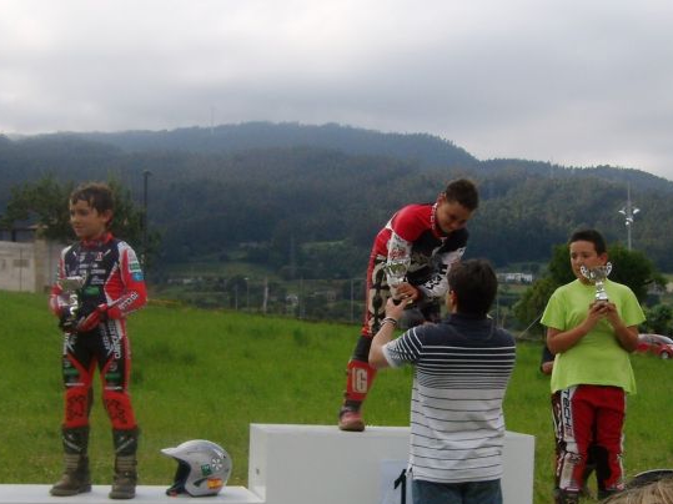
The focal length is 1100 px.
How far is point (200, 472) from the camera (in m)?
4.930
